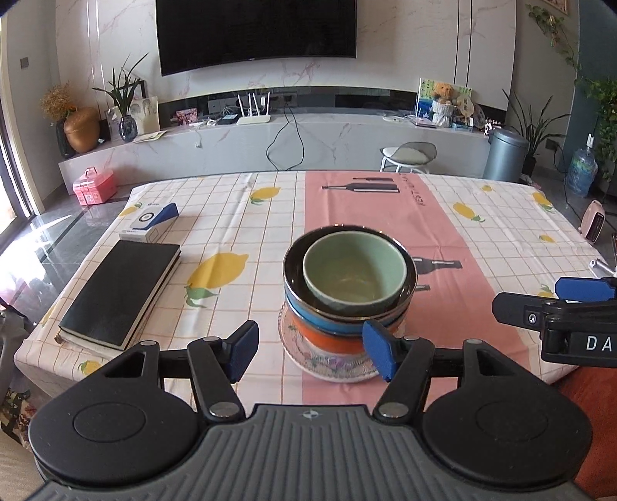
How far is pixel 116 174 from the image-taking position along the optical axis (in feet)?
5.27

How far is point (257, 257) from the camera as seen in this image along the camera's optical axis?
445 millimetres

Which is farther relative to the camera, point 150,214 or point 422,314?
point 150,214

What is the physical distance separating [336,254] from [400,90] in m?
1.74

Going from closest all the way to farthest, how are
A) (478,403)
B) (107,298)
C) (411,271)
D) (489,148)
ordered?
1. (478,403)
2. (411,271)
3. (107,298)
4. (489,148)

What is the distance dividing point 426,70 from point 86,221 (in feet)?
7.65

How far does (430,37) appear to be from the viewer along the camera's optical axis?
1280 millimetres

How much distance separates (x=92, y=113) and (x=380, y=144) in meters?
2.02

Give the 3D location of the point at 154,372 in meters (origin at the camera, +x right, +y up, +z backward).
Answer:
(-0.046, -0.034, -0.072)

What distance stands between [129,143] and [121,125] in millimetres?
168

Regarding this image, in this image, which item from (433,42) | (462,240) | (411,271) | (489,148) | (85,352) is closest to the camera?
(411,271)

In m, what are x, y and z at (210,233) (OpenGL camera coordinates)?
(-0.178, 0.043, -0.497)

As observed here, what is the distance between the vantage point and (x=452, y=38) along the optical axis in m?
1.26

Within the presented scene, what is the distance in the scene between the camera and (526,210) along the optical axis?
0.57m

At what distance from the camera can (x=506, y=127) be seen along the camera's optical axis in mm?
1495

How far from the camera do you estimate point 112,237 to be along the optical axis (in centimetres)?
49.1

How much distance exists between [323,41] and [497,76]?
122.5 centimetres

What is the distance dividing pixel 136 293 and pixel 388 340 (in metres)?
0.37

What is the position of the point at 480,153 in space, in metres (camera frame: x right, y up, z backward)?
(1.094, 0.663, -1.525)

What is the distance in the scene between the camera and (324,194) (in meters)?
0.60

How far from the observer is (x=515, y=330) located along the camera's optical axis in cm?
31.2

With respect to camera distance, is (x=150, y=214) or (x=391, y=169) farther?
(x=391, y=169)

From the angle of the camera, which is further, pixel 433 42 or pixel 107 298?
pixel 433 42
